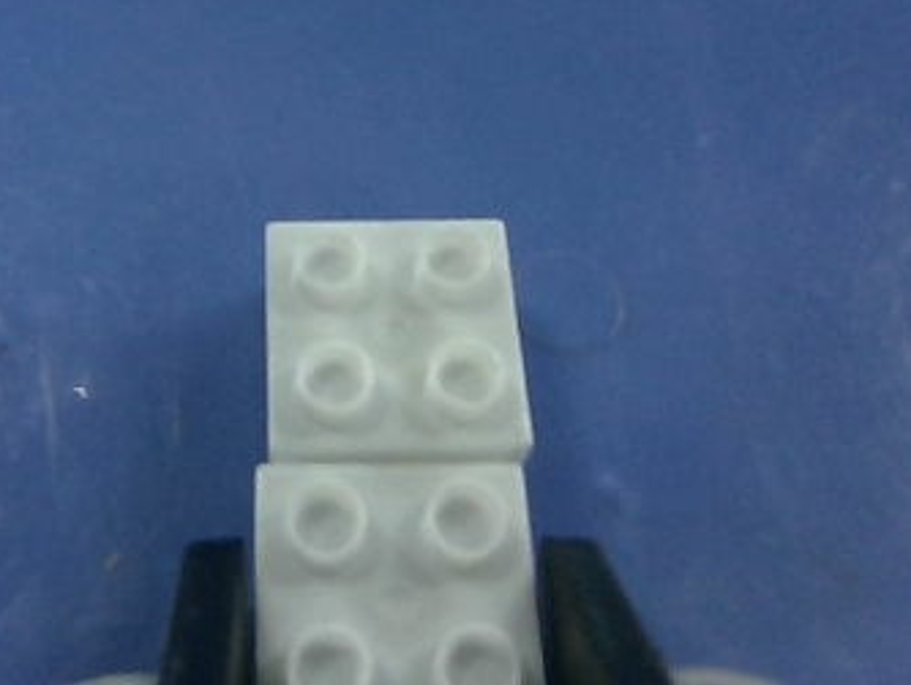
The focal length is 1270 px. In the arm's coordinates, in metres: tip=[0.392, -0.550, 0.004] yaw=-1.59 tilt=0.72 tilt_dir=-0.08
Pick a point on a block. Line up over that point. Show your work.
Block: pixel (391, 312)
Where the gripper would land: (390, 618)
Offset right in the picture: about -0.001 m
Offset up in the picture: about 0.033 m
Picture right, in the arm's axes = (cos(yaw), sin(yaw)) = (cos(-1.59), sin(-1.59)) = (-0.019, -1.000)
Picture up, in the arm's axes = (-sin(yaw), cos(yaw)) = (1.000, -0.019)
Move = offset right * picture right + offset up * picture up = -0.001 * (-0.019, -1.000) + 0.033 * (1.000, -0.019) = (0.033, 0.000) m
Target = tip + move = (0.392, -0.550) + (0.033, 0.000) = (0.425, -0.550) m
Distance to move = sqrt(0.033^2 + 0.000^2) = 0.033 m
Lined up before the move (within 0.02 m)? 0.033 >= 0.02, so no
